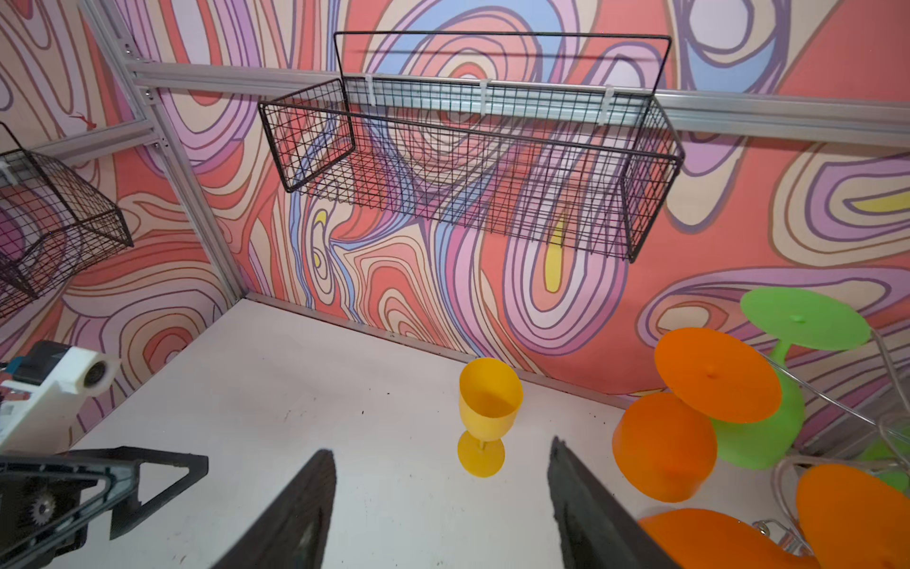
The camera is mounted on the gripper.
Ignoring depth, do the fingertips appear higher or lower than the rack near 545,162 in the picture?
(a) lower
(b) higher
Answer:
(a)
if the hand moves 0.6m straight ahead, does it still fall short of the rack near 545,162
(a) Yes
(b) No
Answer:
(b)
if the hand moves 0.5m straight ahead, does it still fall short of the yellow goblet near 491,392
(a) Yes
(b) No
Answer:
(b)
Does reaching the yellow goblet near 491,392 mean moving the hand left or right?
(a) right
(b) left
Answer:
(a)
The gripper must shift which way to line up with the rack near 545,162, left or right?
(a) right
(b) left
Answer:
(a)
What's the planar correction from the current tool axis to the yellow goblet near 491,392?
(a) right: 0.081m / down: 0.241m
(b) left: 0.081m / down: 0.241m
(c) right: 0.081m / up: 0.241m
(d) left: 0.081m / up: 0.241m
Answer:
(a)
